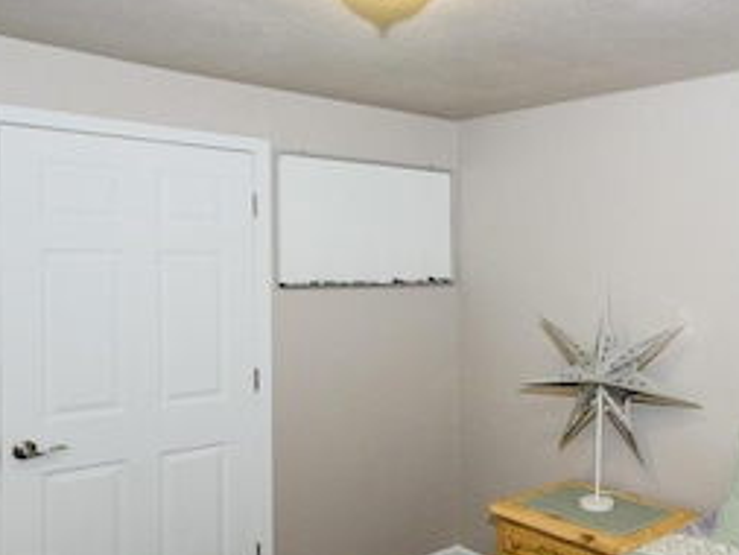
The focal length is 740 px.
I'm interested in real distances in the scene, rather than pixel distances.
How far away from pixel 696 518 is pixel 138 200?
2481mm

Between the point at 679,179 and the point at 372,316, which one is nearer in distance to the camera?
the point at 679,179

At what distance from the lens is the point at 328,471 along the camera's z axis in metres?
3.55

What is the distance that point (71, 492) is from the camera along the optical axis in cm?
302

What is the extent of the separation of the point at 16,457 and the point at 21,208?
0.86 metres

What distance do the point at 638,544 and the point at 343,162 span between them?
2113mm

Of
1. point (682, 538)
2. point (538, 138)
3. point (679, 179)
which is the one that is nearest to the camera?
point (682, 538)

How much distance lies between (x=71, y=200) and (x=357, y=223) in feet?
3.84

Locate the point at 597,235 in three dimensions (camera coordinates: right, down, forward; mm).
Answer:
(1047, -193, 3180)

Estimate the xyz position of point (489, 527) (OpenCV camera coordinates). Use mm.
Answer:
(654, 1293, 3791)

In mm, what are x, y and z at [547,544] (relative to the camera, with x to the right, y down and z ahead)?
(700, 1021, 2744)

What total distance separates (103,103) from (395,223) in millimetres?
1348

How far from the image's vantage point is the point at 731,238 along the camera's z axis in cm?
265

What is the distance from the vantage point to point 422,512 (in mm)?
3840

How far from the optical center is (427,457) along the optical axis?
385cm

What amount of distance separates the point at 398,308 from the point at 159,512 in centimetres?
134

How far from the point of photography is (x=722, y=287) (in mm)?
2688

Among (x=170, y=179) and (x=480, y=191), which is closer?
(x=170, y=179)

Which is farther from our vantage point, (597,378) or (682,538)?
(597,378)

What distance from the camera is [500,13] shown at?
213cm

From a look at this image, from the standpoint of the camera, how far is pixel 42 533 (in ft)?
9.74

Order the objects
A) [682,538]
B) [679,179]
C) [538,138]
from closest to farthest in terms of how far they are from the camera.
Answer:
[682,538] < [679,179] < [538,138]

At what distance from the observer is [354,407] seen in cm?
360
